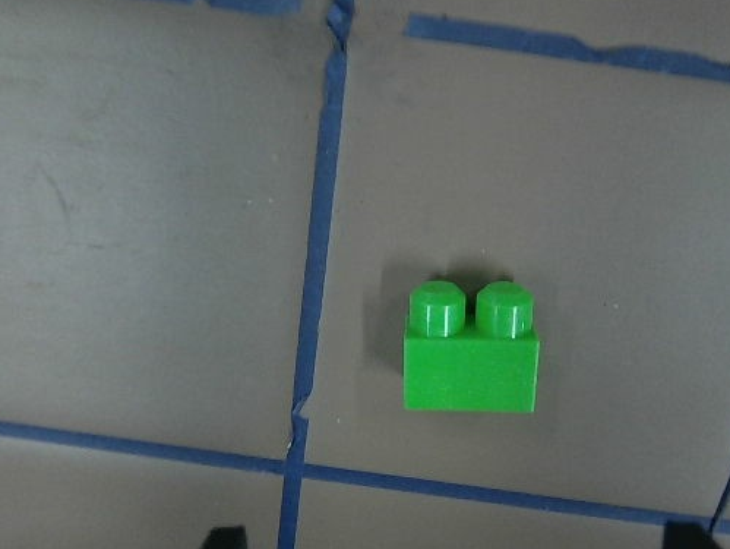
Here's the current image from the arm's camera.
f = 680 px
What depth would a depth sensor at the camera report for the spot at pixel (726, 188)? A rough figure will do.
Approximately 303 mm.
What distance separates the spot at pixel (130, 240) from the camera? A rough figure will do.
Approximately 342 mm.
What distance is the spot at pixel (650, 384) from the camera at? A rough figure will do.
Approximately 342 mm.
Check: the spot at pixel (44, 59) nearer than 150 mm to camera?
No.
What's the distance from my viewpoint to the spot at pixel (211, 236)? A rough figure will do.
Approximately 337 mm.
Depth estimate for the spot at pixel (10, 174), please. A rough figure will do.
Approximately 336 mm.
